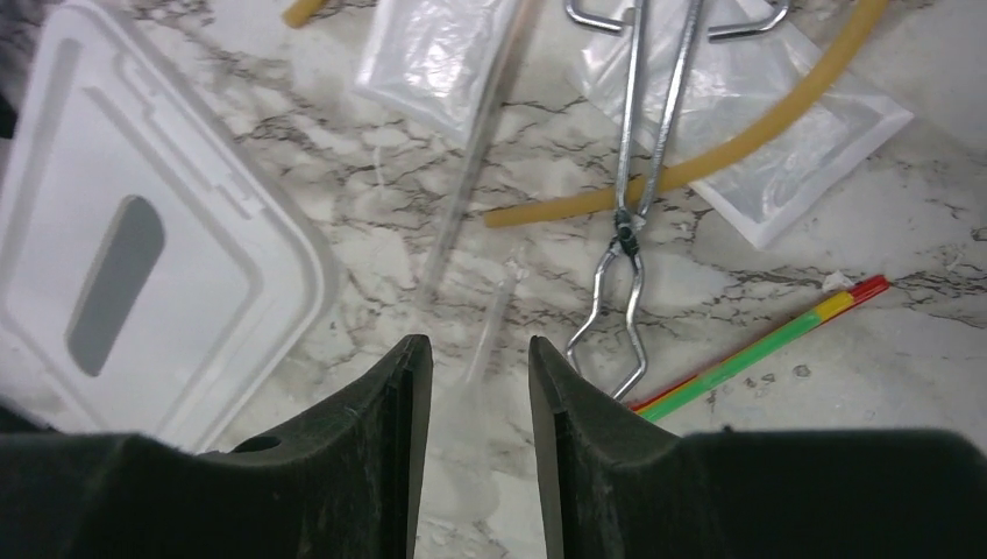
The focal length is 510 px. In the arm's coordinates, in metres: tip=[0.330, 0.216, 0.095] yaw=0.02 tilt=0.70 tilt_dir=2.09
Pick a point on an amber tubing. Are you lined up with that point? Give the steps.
Amber tubing: pixel (581, 204)
Going straight down, the gripper lands at: (553, 278)
Offset right in the picture ≈ 0.012 m
Offset up in the picture ≈ 0.033 m
Picture right, in the arm's axes = (cos(yaw), sin(yaw)) = (cos(0.02), sin(0.02)) = (1.000, 0.020)
Picture up, in the arm's axes = (-sin(yaw), cos(yaw)) = (-0.020, 1.000)
Move = offset right × picture right + offset up × picture up = 0.012 × (1.000, 0.020) + 0.033 × (-0.020, 1.000) = (0.011, 0.033) m
Target = tip + move = (0.330, 0.216) + (0.011, 0.033) = (0.341, 0.249) m
Length of the move = √(0.011² + 0.033²) = 0.035 m
Lined up (within 0.02 m)? 0.035 ≥ 0.02, so no
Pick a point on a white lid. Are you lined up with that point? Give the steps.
White lid: pixel (169, 278)
Going straight down, the gripper lands at: (553, 278)
Offset right in the picture ≈ -0.226 m
Offset up in the picture ≈ -0.016 m
Picture right, in the arm's axes = (cos(yaw), sin(yaw)) = (cos(0.02), sin(0.02)) = (1.000, 0.020)
Picture up, in the arm's axes = (-sin(yaw), cos(yaw)) = (-0.020, 1.000)
Move = offset right × picture right + offset up × picture up = -0.226 × (1.000, 0.020) + (-0.016) × (-0.020, 1.000) = (-0.226, -0.021) m
Target = tip + move = (0.330, 0.216) + (-0.226, -0.021) = (0.104, 0.195) m
Length of the move = √((-0.226)² + (-0.021)²) = 0.227 m
Lined up (within 0.02 m)? 0.227 ≥ 0.02, so no
